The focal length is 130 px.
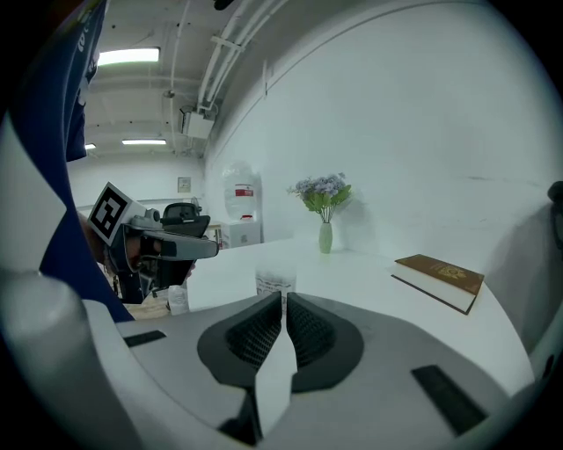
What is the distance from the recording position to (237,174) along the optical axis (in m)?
1.098

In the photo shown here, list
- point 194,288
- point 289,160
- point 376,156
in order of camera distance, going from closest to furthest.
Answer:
point 194,288 < point 376,156 < point 289,160

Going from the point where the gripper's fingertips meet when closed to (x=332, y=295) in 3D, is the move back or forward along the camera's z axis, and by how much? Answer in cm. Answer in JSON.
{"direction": "forward", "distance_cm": 15.8}

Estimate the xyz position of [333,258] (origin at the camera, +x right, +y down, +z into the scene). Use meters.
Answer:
(0.193, 0.126, 0.484)

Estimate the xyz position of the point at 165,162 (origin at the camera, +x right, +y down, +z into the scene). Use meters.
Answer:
(-4.102, -2.227, 3.464)

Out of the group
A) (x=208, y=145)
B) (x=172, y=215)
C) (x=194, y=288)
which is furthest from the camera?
(x=208, y=145)

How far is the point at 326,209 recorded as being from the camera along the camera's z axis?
20.70 inches

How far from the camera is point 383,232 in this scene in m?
0.462

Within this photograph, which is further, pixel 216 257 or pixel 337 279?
pixel 216 257

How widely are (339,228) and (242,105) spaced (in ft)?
7.449

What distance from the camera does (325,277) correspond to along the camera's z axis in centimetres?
35.2

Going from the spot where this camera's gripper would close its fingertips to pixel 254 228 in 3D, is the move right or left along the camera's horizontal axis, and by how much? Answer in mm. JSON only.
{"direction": "left", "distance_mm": 256}

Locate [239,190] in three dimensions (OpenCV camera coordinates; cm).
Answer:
(-38.1, -31.0, 110.2)

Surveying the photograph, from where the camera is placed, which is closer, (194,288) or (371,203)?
(194,288)

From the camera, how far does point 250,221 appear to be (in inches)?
47.06

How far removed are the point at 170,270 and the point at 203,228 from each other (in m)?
1.290

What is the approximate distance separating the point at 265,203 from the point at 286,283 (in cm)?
101.1

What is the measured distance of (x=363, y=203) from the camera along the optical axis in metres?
0.519

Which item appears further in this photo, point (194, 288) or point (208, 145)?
point (208, 145)

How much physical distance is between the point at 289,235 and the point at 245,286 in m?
0.637

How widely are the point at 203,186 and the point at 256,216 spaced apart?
442.5cm

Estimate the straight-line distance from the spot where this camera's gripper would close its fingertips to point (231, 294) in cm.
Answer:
22.1

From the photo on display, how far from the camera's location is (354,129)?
502mm

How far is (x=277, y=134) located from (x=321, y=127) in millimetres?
455

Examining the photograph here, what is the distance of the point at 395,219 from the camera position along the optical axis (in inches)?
16.61

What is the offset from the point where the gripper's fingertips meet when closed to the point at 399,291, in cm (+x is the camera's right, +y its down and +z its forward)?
(28.6, 10.4, 13.2)

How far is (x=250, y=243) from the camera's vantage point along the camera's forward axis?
116.3 centimetres
